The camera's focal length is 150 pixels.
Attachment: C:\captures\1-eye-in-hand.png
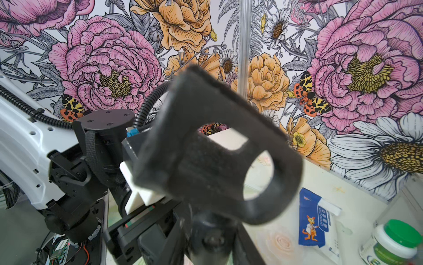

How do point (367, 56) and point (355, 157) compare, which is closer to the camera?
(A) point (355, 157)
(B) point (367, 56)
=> (B) point (367, 56)
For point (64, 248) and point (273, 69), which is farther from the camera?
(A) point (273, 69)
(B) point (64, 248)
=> (A) point (273, 69)
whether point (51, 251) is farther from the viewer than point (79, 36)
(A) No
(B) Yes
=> (A) No
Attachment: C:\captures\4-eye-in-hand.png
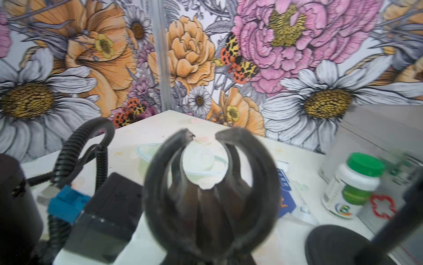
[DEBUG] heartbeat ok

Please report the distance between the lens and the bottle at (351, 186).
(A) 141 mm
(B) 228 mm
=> (B) 228 mm
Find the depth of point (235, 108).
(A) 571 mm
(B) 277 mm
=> (A) 571 mm
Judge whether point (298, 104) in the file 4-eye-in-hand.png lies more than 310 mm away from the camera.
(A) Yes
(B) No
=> (A) Yes
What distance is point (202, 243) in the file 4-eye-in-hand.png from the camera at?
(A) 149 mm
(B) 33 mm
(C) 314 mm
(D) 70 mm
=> (D) 70 mm
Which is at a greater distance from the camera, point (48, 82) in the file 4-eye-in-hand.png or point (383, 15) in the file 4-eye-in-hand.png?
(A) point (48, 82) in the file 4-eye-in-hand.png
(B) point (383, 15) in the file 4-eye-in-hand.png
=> (A) point (48, 82) in the file 4-eye-in-hand.png
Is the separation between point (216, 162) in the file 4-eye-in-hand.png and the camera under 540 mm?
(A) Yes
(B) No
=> (A) Yes
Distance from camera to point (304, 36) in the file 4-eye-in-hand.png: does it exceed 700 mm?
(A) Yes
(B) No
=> (B) No
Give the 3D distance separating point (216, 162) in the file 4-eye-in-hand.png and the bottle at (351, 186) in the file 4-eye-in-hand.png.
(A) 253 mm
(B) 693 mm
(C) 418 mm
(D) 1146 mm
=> (A) 253 mm
